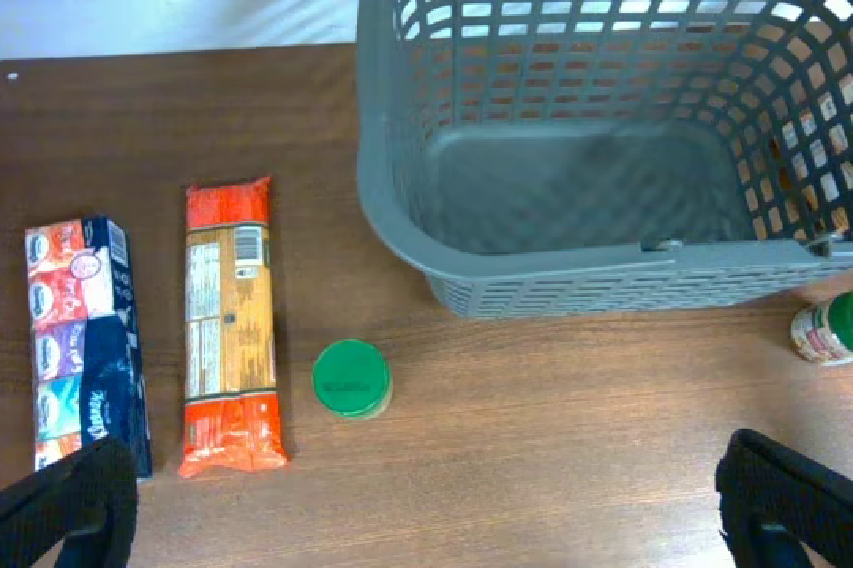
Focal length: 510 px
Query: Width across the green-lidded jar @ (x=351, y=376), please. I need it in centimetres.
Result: Around 6.7 centimetres
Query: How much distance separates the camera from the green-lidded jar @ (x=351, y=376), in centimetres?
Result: Around 44.6 centimetres
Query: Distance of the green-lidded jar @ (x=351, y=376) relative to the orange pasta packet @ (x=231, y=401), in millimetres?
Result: Around 133 millimetres
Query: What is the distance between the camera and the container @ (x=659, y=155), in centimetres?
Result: Around 59.7 centimetres
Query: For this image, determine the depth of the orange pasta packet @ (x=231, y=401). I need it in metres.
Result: Around 0.486 metres
